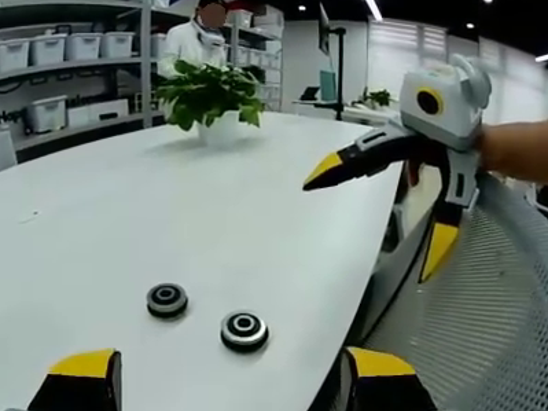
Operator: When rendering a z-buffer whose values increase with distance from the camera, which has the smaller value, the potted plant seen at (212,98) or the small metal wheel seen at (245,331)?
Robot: The small metal wheel.
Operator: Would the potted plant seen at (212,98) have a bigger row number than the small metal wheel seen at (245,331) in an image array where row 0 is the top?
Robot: No.
